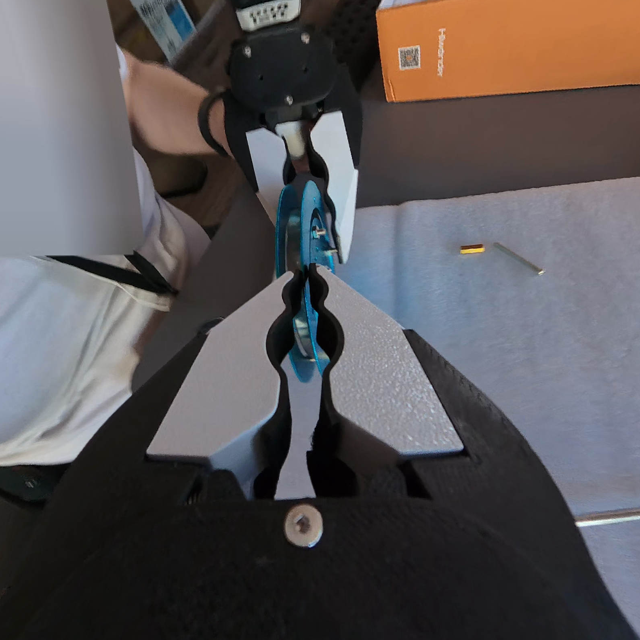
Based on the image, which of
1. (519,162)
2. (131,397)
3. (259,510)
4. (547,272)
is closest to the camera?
(259,510)

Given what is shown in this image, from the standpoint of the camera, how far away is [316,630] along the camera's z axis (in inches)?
1.70

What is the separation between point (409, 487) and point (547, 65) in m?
0.371

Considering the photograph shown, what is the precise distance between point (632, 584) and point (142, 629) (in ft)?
0.715

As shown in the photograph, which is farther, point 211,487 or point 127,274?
point 127,274

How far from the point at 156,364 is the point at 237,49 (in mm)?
255

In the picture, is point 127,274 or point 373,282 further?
point 127,274

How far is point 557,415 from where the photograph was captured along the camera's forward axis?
0.637 ft

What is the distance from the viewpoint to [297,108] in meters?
0.215

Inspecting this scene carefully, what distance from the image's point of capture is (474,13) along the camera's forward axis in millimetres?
250

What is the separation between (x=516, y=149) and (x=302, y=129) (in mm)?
186

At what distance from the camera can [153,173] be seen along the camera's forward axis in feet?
1.901

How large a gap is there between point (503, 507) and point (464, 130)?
337 mm

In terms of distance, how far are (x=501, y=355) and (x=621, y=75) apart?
0.871ft

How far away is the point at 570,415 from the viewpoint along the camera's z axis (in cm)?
19.2

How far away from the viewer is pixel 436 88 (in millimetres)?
315

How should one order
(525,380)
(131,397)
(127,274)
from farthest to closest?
(127,274) → (525,380) → (131,397)

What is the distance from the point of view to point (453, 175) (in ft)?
0.931

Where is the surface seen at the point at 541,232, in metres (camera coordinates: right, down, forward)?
(0.160, -0.065, 0.240)

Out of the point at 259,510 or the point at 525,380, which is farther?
the point at 525,380

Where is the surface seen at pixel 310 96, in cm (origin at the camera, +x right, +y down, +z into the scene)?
(-0.7, -15.2, 21.0)

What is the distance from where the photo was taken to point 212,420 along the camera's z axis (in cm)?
7.2

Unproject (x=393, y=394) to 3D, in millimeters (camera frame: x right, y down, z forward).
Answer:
(17, 17, 78)
